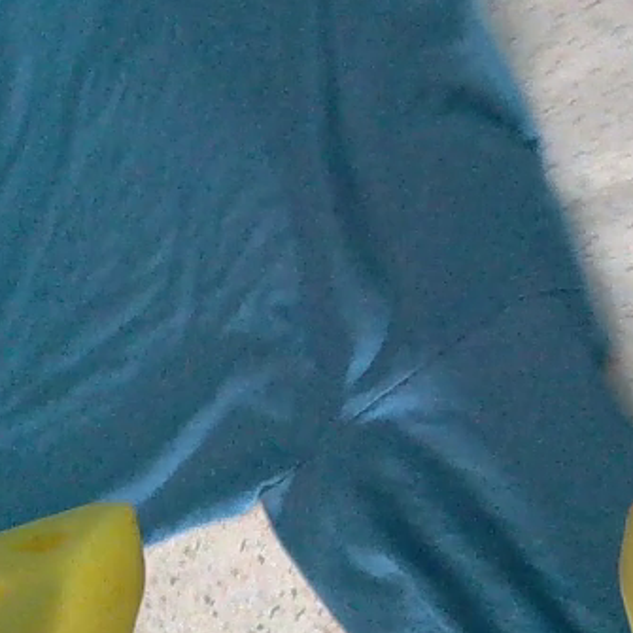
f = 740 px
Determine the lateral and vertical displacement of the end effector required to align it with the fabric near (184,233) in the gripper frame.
Left by 101 millimetres / down by 86 millimetres.
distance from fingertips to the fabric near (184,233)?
318 millimetres.
